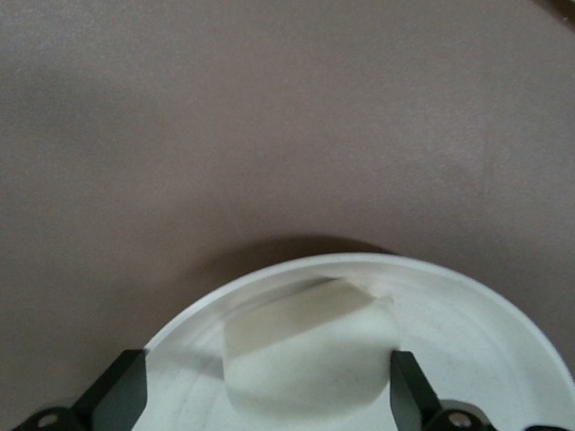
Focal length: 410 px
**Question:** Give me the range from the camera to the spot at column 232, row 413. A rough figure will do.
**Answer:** 0.18 meters

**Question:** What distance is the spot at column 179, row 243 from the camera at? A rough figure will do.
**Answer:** 0.16 meters

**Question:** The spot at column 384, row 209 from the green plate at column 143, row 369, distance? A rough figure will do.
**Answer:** no green plate in view

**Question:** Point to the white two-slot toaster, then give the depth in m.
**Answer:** no white two-slot toaster visible

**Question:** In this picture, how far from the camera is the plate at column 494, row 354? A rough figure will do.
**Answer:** 0.18 meters

